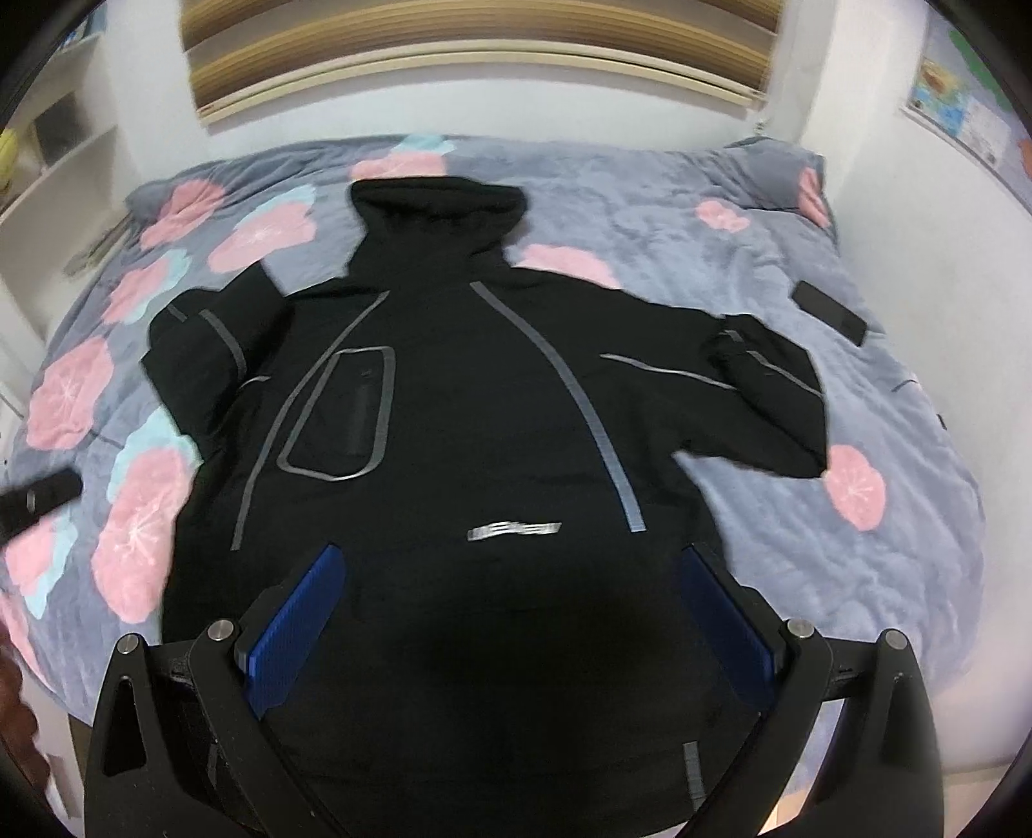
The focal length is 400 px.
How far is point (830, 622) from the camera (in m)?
0.28
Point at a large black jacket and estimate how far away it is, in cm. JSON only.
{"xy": [451, 400], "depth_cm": 39.4}
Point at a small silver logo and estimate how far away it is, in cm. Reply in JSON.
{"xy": [512, 529], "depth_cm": 32.7}
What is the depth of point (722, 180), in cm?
66.0
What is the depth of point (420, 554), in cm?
31.3
